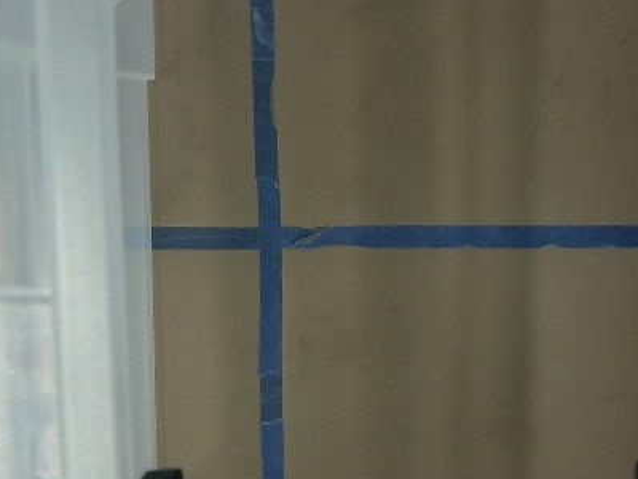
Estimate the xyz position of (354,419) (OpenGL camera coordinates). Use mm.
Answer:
(16, -81, -336)

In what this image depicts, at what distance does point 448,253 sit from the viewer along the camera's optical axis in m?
0.321

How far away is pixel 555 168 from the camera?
0.312 metres

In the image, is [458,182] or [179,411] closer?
[458,182]

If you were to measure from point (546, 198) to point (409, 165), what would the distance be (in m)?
0.061

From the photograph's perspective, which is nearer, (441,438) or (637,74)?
(637,74)

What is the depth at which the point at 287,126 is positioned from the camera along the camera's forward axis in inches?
12.44

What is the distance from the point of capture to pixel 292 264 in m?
0.326

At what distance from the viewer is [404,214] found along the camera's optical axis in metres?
0.320

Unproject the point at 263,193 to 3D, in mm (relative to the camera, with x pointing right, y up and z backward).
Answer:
(-24, 20, -322)

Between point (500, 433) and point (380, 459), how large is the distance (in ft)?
0.181

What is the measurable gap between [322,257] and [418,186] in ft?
0.171

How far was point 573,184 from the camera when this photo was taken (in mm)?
313

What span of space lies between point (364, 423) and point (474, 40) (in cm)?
17.5

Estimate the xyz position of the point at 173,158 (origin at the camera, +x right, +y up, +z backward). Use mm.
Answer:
(-63, 35, -321)

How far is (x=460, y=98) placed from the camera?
31.0cm

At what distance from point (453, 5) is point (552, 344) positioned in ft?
0.500

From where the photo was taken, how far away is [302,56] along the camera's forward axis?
0.311 meters

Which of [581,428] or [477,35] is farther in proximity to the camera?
[581,428]

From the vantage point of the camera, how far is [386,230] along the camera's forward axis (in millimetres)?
321

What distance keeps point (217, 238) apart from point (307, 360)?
0.220 ft
